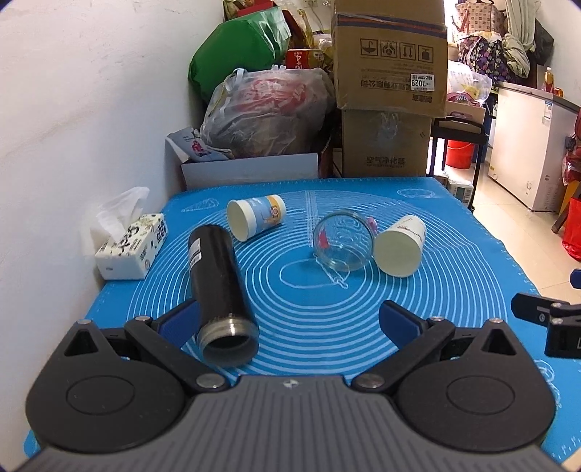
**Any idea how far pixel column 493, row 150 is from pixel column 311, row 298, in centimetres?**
231.2 cm

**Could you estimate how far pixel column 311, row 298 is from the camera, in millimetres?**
335 mm

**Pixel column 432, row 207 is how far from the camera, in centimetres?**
50.7 cm

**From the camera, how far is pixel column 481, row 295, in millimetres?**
296 mm

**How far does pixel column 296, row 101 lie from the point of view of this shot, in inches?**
25.6 in

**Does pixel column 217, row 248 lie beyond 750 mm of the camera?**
no

